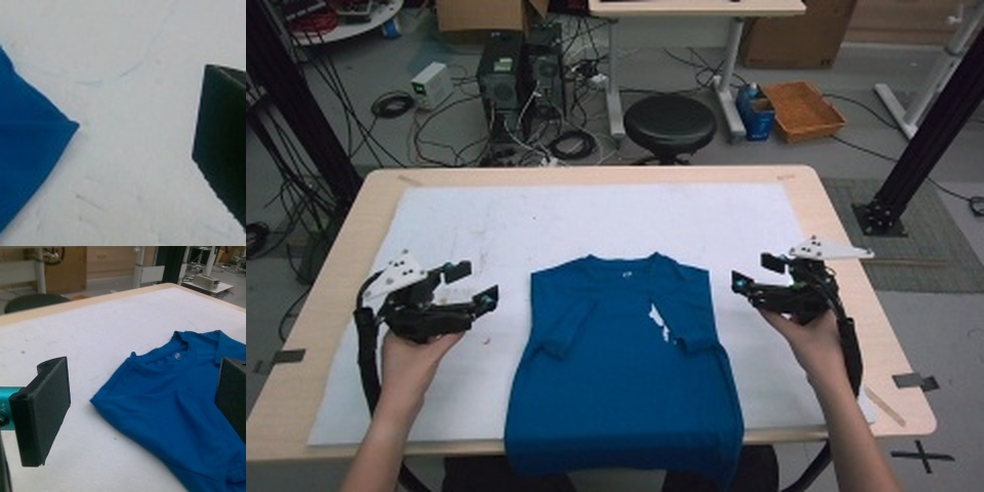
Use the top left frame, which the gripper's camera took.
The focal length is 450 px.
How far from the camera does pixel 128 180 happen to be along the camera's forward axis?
21.8cm

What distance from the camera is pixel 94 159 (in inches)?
8.80

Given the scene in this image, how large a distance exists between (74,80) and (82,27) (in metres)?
0.05

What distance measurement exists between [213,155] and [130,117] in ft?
0.45

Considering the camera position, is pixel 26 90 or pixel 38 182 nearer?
pixel 38 182

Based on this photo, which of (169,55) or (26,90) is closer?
(26,90)

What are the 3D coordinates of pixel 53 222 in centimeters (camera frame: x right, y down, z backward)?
(-3.1, 4.4, -20.0)

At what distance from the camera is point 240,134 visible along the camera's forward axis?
3.80 inches

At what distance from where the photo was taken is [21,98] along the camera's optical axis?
0.755 feet

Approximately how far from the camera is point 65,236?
197mm

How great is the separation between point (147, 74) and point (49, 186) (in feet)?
0.29

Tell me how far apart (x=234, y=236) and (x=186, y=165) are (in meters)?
0.04

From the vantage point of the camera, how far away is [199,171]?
0.22 meters

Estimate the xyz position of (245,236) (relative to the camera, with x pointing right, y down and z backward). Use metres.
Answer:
(0.048, 0.046, -0.206)

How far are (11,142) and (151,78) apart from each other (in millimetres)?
89

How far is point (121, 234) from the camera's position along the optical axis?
0.657 ft

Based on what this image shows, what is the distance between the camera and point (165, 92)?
10.04 inches

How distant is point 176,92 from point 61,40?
76 mm

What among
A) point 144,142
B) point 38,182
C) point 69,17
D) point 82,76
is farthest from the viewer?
point 69,17

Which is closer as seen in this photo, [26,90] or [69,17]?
[26,90]

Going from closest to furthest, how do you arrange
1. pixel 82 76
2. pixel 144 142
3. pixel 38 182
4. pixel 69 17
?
1. pixel 38 182
2. pixel 144 142
3. pixel 82 76
4. pixel 69 17

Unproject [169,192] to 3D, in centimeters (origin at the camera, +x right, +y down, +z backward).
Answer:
(1.9, 3.1, -21.5)

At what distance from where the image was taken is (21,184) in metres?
0.20
